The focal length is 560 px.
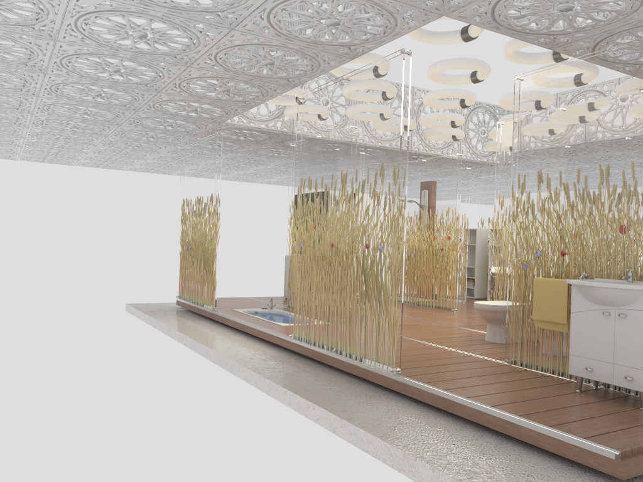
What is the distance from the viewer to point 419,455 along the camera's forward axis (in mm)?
3176

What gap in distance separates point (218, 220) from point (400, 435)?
5.32 metres

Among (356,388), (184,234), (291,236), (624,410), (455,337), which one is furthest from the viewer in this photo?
(184,234)

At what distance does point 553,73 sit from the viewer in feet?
15.4

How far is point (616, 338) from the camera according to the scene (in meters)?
3.82

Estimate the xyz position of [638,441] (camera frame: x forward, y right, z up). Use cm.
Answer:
(305, 174, -110)

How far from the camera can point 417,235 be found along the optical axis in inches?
391

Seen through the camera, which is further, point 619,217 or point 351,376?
point 351,376

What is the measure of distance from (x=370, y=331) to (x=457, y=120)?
16.3 ft

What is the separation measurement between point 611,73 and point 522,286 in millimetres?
1848

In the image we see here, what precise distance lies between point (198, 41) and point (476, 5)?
94.4 inches

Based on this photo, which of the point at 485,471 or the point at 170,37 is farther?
the point at 170,37

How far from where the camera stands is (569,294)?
177 inches

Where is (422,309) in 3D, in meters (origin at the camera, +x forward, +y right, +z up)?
(9.36, 1.71, -1.15)

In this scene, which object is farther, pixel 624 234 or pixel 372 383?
pixel 372 383

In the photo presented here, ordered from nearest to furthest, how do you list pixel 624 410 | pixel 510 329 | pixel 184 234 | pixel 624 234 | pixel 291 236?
pixel 624 410
pixel 624 234
pixel 510 329
pixel 291 236
pixel 184 234

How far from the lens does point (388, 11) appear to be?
4.20 metres

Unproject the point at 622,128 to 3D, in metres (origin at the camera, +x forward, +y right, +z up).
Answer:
(4.15, 2.25, 0.84)

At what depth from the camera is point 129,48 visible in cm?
521

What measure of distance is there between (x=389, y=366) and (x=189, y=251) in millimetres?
5405

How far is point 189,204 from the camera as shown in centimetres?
920

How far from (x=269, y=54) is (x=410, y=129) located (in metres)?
4.50

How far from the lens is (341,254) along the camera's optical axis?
5128 millimetres
